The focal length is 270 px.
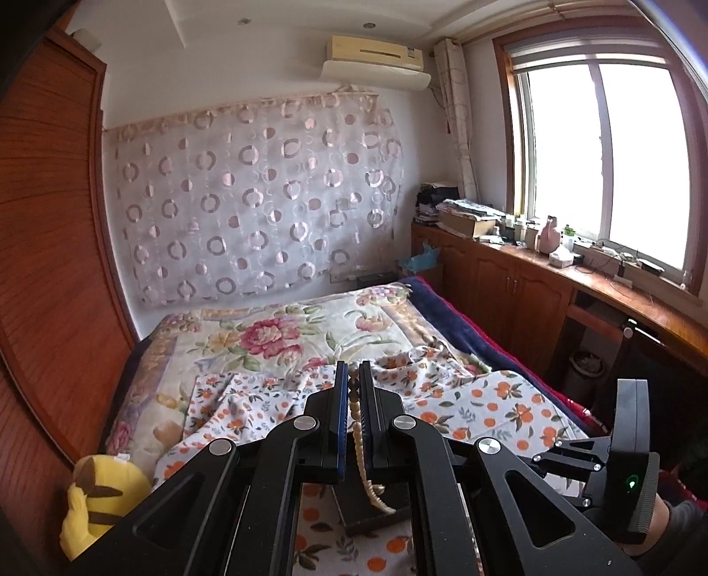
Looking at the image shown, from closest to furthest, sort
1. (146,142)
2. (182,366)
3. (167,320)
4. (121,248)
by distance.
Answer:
1. (182,366)
2. (167,320)
3. (146,142)
4. (121,248)

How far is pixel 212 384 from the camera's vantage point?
838mm

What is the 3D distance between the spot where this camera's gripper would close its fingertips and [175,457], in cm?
40.2

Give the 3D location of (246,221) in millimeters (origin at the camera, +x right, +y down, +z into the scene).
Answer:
(-784, -586, 1820)

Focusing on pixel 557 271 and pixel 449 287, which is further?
pixel 449 287

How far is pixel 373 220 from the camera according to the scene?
212.5 centimetres

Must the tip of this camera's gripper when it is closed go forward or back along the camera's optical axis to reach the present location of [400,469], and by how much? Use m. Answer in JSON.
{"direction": "back", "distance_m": 0.068}

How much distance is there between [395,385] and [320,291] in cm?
152.9

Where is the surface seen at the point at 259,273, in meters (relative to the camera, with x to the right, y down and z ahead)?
(-0.727, -0.216, 2.009)

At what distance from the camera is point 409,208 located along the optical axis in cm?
220.1

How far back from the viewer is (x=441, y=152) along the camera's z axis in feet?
6.828

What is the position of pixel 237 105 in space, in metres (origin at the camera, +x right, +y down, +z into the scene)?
(-0.830, -1.405, 1.445)

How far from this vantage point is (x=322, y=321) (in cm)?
124.1

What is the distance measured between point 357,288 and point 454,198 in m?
1.102

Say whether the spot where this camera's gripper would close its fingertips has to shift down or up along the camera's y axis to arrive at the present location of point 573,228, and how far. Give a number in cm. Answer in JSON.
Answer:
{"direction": "up", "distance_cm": 46.7}

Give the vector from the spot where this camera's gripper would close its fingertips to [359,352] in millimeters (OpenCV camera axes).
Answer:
(20, 158, 886)

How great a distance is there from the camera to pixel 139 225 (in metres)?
1.505

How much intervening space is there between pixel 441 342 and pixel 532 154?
5.259 ft

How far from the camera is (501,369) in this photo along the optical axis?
866 mm

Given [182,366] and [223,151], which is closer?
[182,366]

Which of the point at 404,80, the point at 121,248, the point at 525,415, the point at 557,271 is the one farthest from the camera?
the point at 404,80

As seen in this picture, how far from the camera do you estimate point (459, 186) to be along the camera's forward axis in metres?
1.974

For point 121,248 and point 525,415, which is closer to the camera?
point 525,415

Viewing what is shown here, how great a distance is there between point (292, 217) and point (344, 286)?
716 mm

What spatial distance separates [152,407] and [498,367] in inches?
46.64

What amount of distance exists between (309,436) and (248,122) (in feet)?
6.877

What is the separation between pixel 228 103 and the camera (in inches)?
55.75
